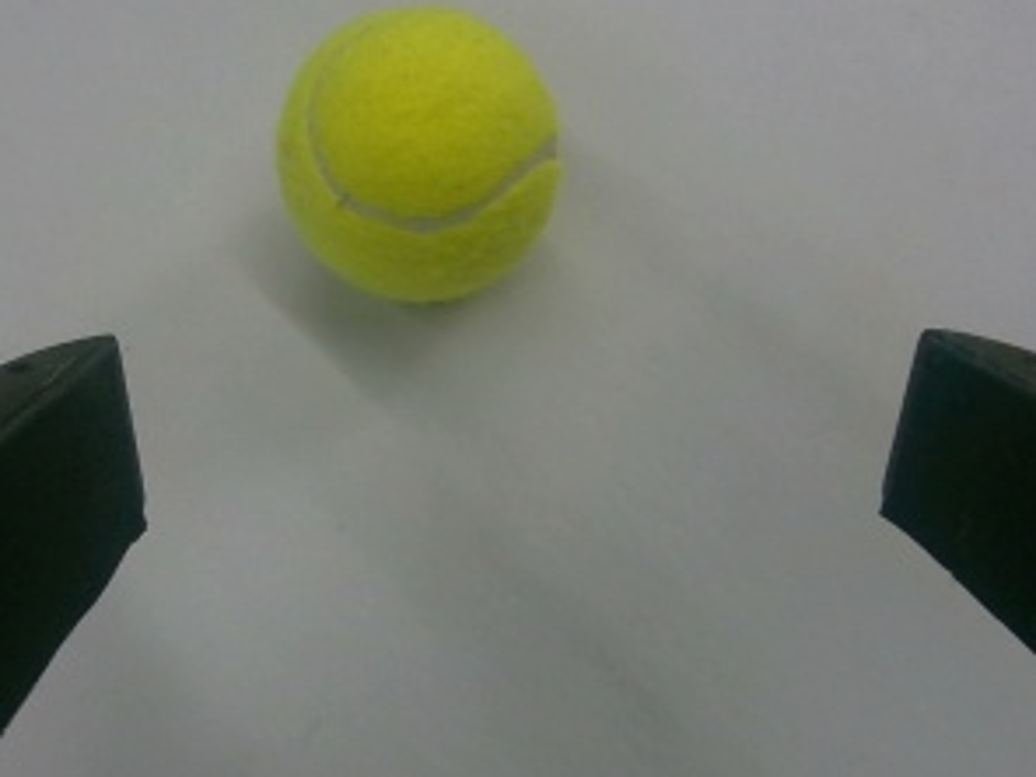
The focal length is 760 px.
| ball (x, y) | (x=421, y=152) |
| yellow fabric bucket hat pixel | not visible |
